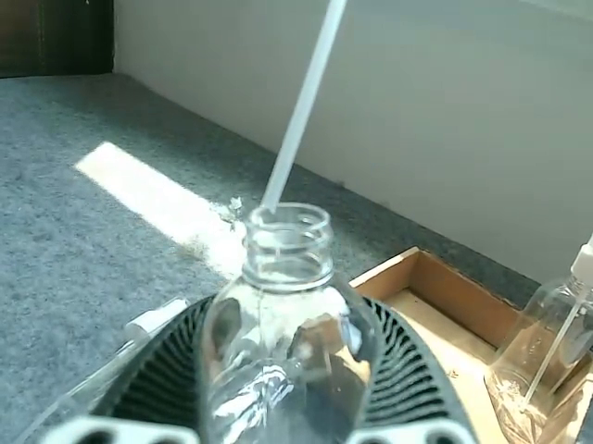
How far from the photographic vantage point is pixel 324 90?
0.50m

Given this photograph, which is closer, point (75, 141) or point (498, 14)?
point (498, 14)

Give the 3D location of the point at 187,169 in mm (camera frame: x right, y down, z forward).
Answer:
(-135, -60, 474)

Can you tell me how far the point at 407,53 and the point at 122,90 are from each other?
0.44 meters

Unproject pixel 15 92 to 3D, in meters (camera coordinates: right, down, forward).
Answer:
(-0.381, -0.171, 0.546)

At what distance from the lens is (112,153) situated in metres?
0.47

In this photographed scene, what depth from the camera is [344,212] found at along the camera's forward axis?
1.550 ft

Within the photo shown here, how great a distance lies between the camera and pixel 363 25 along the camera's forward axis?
0.44 metres

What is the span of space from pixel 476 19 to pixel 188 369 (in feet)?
1.33

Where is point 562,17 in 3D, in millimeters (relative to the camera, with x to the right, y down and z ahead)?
(212, -170, 344)

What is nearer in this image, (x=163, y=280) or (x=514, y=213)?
(x=163, y=280)

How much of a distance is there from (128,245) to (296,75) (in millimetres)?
293

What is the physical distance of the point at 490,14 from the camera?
14.76 inches

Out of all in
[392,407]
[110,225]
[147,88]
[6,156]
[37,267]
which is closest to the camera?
[392,407]

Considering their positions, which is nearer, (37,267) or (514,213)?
(37,267)

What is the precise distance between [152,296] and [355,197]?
28.3cm

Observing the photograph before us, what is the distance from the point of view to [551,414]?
0.28m

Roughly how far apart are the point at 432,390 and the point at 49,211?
1.199 feet

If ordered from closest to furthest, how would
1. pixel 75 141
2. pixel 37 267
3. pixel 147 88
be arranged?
1. pixel 37 267
2. pixel 75 141
3. pixel 147 88

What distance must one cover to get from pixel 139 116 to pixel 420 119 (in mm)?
372

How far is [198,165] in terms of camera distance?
0.49 m

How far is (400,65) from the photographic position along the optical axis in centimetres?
43.7

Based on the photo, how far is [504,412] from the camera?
0.28m
